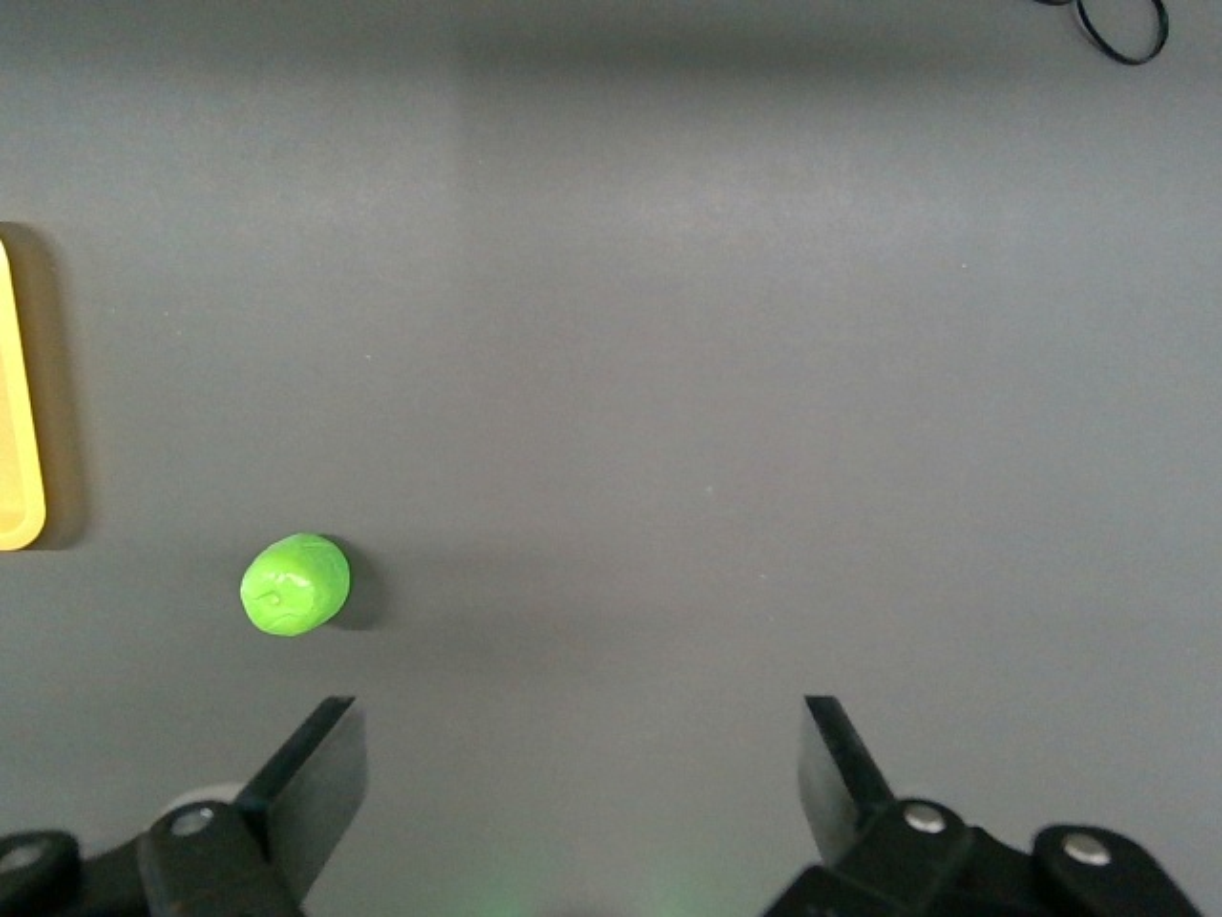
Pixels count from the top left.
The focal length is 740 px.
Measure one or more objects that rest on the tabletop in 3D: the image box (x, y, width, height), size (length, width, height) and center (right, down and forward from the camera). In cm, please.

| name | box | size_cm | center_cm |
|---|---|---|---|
| green ball | [241, 533, 110, 103] | [6.9, 6.6, 6.6] | [-24.6, 9.5, 58.8] |

